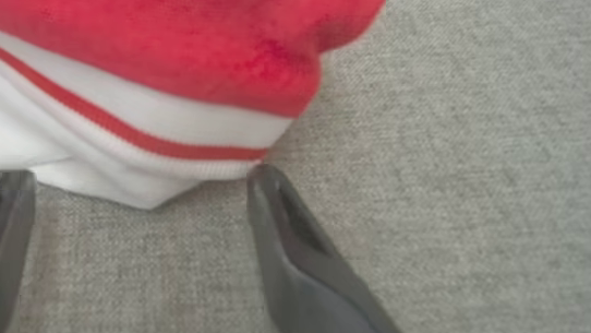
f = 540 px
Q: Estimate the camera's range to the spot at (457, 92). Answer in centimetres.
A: About 13.8 cm
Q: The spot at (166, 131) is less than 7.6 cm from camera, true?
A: No
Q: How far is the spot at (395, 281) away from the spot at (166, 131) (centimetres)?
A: About 5.1 cm
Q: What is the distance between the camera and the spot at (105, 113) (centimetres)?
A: About 9.5 cm
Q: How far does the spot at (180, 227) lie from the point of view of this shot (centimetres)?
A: About 10.7 cm
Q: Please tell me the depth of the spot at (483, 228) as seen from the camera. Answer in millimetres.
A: About 113 mm
